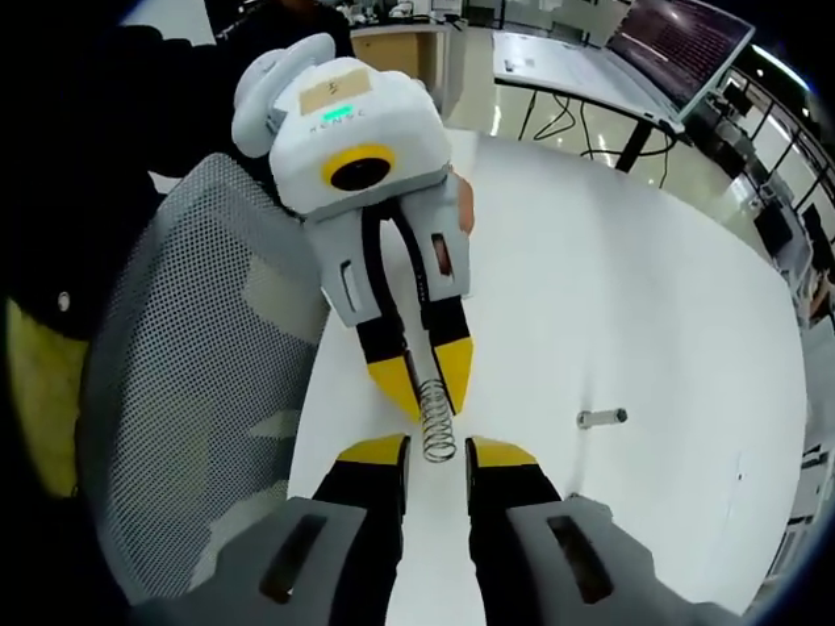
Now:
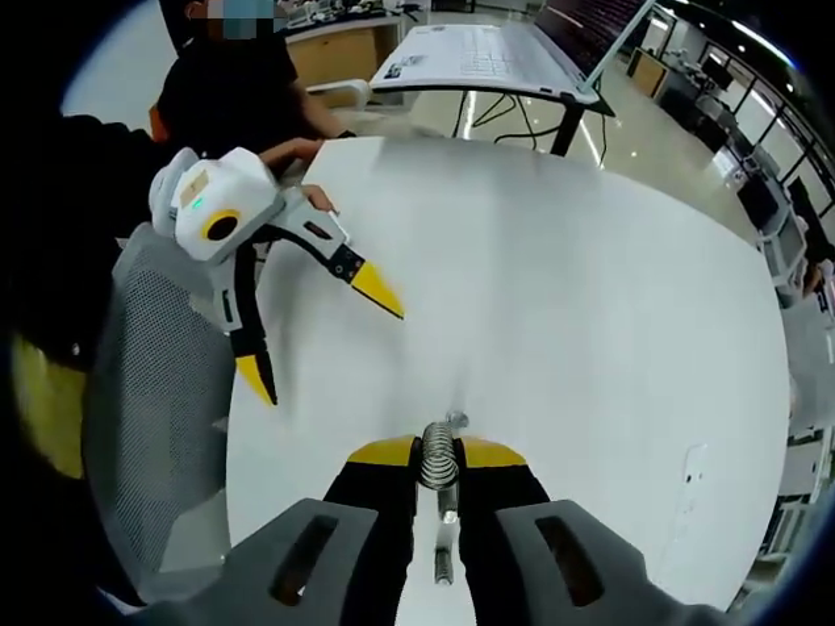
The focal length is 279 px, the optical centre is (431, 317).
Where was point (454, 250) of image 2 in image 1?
[570, 252]
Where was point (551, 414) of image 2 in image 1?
[656, 413]
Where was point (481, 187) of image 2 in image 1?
[580, 195]
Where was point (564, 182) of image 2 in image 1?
[642, 200]
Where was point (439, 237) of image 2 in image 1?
[554, 237]
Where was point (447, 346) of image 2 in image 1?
[576, 345]
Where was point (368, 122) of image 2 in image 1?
hidden
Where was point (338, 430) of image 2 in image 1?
[464, 439]
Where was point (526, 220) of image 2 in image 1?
[622, 231]
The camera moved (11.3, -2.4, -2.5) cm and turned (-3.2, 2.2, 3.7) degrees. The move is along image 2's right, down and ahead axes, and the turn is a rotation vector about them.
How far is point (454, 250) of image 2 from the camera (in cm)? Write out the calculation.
Match in image 1: (570, 252)
Lens distortion: too large to triangulate
Depth by eye ~ 30.3 cm
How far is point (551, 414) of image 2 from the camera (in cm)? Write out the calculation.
Match in image 1: (656, 413)
Lens distortion: too large to triangulate
Depth by eye ~ 24.4 cm
